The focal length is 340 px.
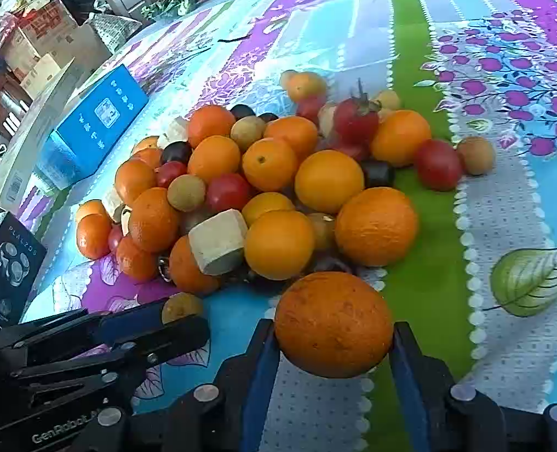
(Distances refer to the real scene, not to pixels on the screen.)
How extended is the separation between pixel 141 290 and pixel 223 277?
83mm

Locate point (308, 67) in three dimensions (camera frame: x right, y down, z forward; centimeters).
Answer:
(2.8, -17.8, 34.8)

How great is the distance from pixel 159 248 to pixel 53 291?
152 millimetres

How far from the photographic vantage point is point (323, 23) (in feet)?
1.403

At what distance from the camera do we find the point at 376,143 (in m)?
0.199

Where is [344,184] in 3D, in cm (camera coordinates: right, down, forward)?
(3.5, -2.2, 17.8)

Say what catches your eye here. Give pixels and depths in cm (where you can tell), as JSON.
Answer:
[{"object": "blue box", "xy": [97, 121], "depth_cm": 40.4}, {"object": "cloth", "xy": [554, 373], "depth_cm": 8.8}, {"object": "black box", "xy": [15, 264]}, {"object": "large orange", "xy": [333, 324], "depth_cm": 9.9}]

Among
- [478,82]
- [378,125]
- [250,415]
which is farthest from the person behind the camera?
[478,82]

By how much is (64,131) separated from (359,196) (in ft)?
1.260

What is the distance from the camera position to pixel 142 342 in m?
0.126

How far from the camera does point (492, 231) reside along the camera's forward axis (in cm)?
14.7

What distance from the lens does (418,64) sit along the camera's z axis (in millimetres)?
270

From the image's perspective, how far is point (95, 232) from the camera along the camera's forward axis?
0.266 m

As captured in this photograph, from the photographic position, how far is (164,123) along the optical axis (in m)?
0.385

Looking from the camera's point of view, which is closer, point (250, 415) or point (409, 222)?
point (250, 415)

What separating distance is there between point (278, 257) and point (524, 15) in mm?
425

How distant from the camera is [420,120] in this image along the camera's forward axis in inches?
7.51

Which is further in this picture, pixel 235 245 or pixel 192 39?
pixel 192 39
